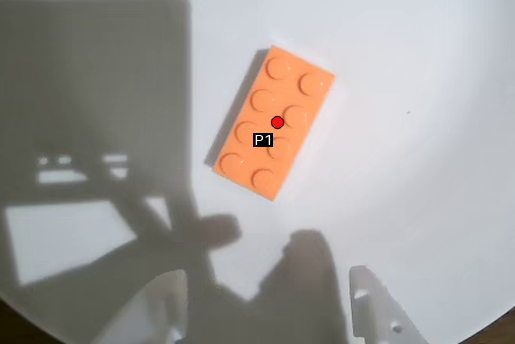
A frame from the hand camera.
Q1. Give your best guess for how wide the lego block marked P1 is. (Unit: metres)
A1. 0.019

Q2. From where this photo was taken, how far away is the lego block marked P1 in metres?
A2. 0.107

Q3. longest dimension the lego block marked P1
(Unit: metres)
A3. 0.037

